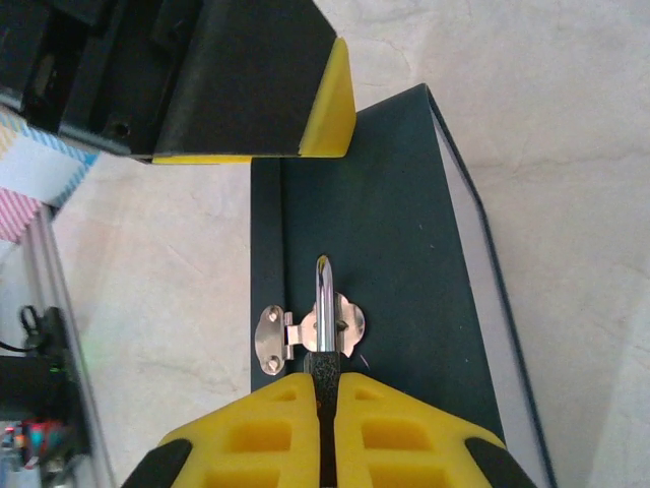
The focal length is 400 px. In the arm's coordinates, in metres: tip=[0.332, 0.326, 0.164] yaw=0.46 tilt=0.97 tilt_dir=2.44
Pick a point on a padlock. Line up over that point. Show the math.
Padlock: pixel (325, 364)
Spot straight below the gripper: (469, 404)
Offset right in the picture: about 0.002 m
Offset up in the picture: about 0.007 m
Picture right, in the arm's axes = (cos(yaw), sin(yaw)) = (cos(0.46), sin(0.46)) = (0.896, 0.444)
Picture up, in the arm's axes = (-sin(yaw), cos(yaw)) = (-0.444, 0.896)
Move = offset right * picture right + offset up * picture up = 0.002 * (0.896, 0.444) + 0.007 * (-0.444, 0.896) = (-0.001, 0.007) m
Goal = tip + move = (0.332, 0.326) + (-0.001, 0.007) = (0.331, 0.333) m
Length of the move = sqrt((-0.001)^2 + 0.007^2) = 0.007 m
Already lined up (within 0.02 m)? 0.007 < 0.02, so yes
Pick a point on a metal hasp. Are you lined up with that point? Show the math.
Metal hasp: pixel (296, 332)
Spot straight below the gripper: (469, 404)
Offset right in the picture: about -0.023 m
Offset up in the picture: about 0.020 m
Picture right, in the arm's axes = (cos(yaw), sin(yaw)) = (cos(0.46), sin(0.46)) = (0.896, 0.444)
Picture up, in the arm's axes = (-sin(yaw), cos(yaw)) = (-0.444, 0.896)
Move = offset right * picture right + offset up * picture up = -0.023 * (0.896, 0.444) + 0.020 * (-0.444, 0.896) = (-0.029, 0.008) m
Goal = tip + move = (0.332, 0.326) + (-0.029, 0.008) = (0.303, 0.334) m
Length of the move = sqrt((-0.029)^2 + 0.008^2) = 0.030 m
Lined up (within 0.02 m)? 0.030 >= 0.02, so no
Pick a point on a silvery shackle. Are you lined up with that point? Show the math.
Silvery shackle: pixel (323, 300)
Spot straight below the gripper: (469, 404)
Offset right in the picture: about -0.003 m
Offset up in the picture: about 0.024 m
Picture right, in the arm's axes = (cos(yaw), sin(yaw)) = (cos(0.46), sin(0.46)) = (0.896, 0.444)
Picture up, in the arm's axes = (-sin(yaw), cos(yaw)) = (-0.444, 0.896)
Move = offset right * picture right + offset up * picture up = -0.003 * (0.896, 0.444) + 0.024 * (-0.444, 0.896) = (-0.013, 0.020) m
Goal = tip + move = (0.332, 0.326) + (-0.013, 0.020) = (0.319, 0.346) m
Length of the move = sqrt((-0.013)^2 + 0.020^2) = 0.024 m
Lined up (within 0.02 m)? 0.024 >= 0.02, so no
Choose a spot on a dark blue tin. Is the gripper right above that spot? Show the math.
Dark blue tin: pixel (396, 234)
Spot straight below the gripper: (469, 404)
Offset right in the picture: about 0.013 m (as if seen from straight overhead; perspective puts the point's pixel left of the landing spot)
Offset up in the picture: about 0.046 m
Picture right, in the arm's axes = (cos(yaw), sin(yaw)) = (cos(0.46), sin(0.46)) = (0.896, 0.444)
Picture up, in the arm's axes = (-sin(yaw), cos(yaw)) = (-0.444, 0.896)
Move = offset right * picture right + offset up * picture up = 0.013 * (0.896, 0.444) + 0.046 * (-0.444, 0.896) = (-0.009, 0.047) m
Goal = tip + move = (0.332, 0.326) + (-0.009, 0.047) = (0.323, 0.373) m
Length of the move = sqrt((-0.009)^2 + 0.047^2) = 0.048 m
Lined up (within 0.02 m)? 0.048 >= 0.02, so no
